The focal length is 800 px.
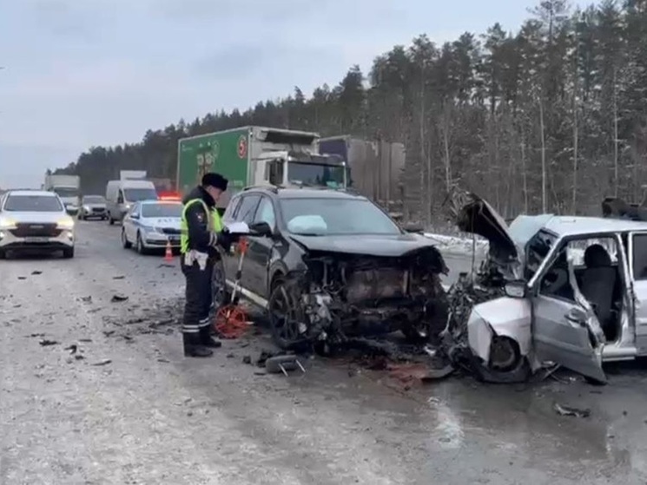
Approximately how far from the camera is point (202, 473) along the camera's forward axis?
478 centimetres

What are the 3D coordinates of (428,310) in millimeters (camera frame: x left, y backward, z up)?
(-1085, -8219, -699)

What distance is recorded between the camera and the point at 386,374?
295 inches

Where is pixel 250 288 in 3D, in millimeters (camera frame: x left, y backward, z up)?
(880, -9601, -555)

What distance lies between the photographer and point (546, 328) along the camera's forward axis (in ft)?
22.7

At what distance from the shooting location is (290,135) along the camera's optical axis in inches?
930

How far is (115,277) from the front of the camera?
15412mm

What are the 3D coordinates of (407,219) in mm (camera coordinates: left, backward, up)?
(-4238, -40065, 1180)

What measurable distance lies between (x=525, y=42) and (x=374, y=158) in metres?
29.2

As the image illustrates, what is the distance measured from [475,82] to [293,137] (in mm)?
37256

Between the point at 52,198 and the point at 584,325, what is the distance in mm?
16733

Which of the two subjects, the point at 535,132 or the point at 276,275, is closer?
the point at 276,275

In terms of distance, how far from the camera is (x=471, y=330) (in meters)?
7.08

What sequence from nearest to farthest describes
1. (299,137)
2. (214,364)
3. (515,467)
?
(515,467) < (214,364) < (299,137)

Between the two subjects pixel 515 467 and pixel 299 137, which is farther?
pixel 299 137

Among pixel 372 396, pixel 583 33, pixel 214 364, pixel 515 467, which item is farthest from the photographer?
pixel 583 33

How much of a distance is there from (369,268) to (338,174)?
14077 mm

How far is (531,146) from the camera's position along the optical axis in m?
50.5

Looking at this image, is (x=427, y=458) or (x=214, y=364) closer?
(x=427, y=458)

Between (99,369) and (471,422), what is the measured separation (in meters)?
3.64

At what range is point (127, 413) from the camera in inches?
240

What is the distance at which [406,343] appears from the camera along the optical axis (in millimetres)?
8704

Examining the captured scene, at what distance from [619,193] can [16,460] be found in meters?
42.3
